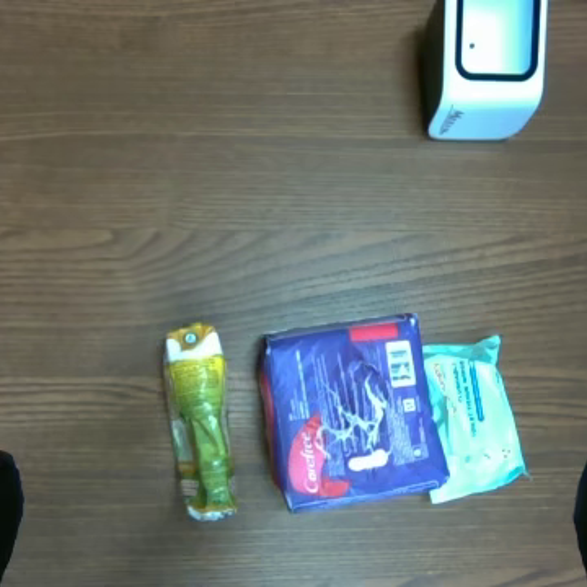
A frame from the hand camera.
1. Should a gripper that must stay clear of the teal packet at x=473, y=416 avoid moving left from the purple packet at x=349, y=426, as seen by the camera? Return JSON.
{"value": "no"}
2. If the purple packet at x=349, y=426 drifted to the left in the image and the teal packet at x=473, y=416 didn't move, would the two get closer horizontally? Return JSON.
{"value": "no"}
